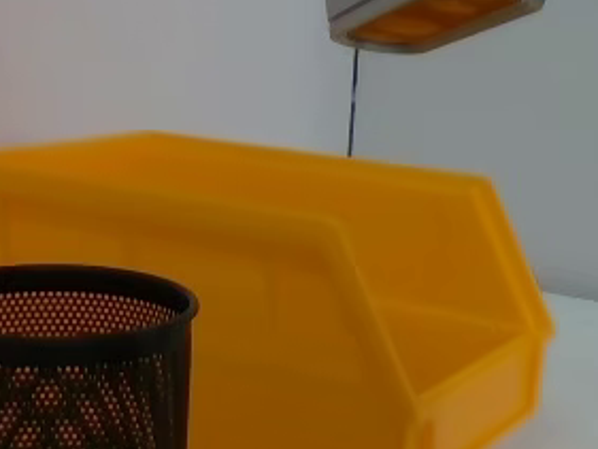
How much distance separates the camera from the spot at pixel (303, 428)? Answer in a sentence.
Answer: The camera's distance to the spot at pixel (303, 428) comes out to 18.1 inches.
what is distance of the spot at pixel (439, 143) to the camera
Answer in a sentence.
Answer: In camera coordinates, the spot at pixel (439, 143) has a depth of 36.0 inches.
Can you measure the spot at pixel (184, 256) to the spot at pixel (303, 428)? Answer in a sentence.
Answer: The spot at pixel (184, 256) and the spot at pixel (303, 428) are 2.9 inches apart.
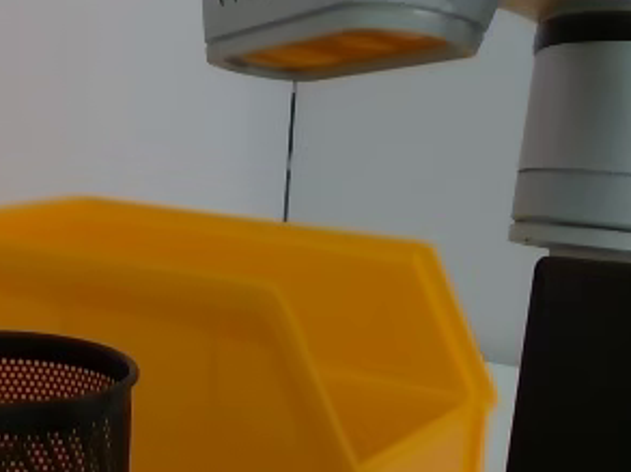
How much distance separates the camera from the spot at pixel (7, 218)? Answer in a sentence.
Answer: The camera's distance to the spot at pixel (7, 218) comes out to 22.6 inches.
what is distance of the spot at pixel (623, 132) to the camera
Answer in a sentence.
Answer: In camera coordinates, the spot at pixel (623, 132) has a depth of 10.5 inches.
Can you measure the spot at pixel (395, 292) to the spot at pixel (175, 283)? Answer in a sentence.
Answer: The spot at pixel (395, 292) and the spot at pixel (175, 283) are 5.1 inches apart.
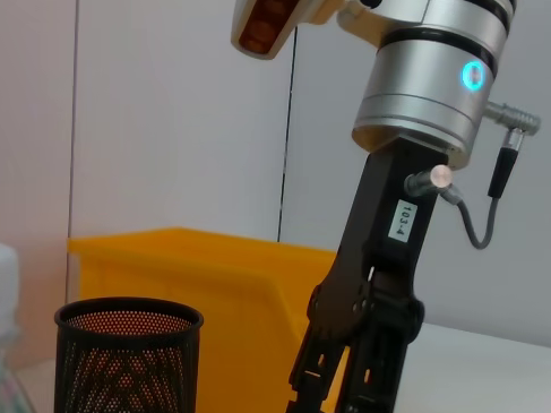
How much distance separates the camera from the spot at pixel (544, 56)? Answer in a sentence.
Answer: The camera's distance to the spot at pixel (544, 56) comes out to 31.7 inches.
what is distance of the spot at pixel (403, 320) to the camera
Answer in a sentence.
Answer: In camera coordinates, the spot at pixel (403, 320) has a depth of 12.6 inches.
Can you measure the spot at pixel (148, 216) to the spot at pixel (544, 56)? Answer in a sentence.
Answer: The spot at pixel (148, 216) and the spot at pixel (544, 56) are 18.9 inches apart.
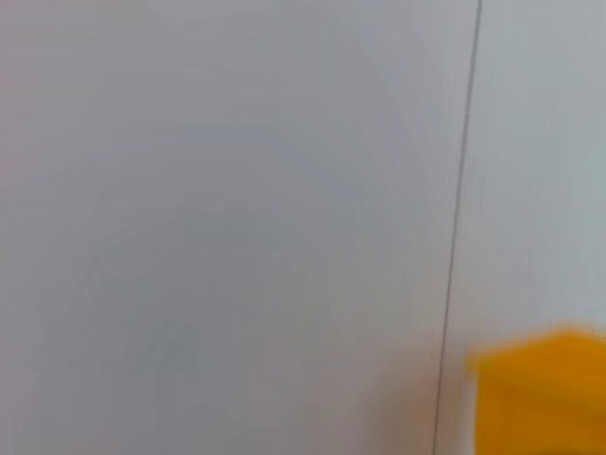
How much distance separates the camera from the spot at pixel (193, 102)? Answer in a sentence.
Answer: The camera's distance to the spot at pixel (193, 102) comes out to 17.4 inches.
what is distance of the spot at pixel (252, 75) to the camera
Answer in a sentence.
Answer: In camera coordinates, the spot at pixel (252, 75) has a depth of 18.4 inches.
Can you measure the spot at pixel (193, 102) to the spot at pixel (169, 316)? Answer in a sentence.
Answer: The spot at pixel (193, 102) and the spot at pixel (169, 316) are 4.7 inches apart.
